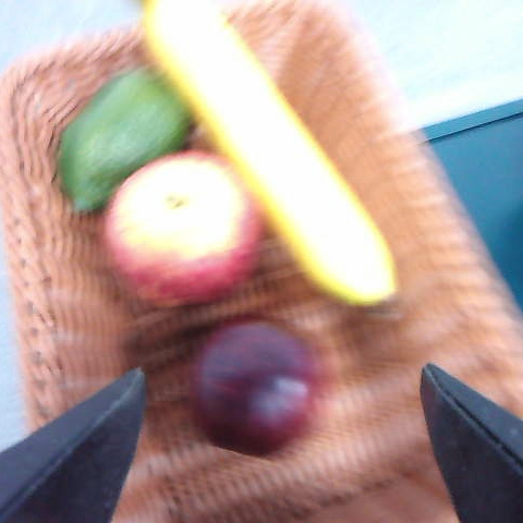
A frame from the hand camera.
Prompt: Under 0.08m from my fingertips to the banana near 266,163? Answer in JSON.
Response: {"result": false}

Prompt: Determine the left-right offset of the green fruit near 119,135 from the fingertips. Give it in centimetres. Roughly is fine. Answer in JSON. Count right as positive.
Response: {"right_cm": -8}

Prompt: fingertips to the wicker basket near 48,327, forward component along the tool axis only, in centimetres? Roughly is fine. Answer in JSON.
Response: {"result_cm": 8}

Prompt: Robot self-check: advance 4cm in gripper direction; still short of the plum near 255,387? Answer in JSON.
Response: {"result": true}

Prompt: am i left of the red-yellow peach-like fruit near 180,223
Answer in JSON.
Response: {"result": false}

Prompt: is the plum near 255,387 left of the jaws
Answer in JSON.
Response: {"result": true}

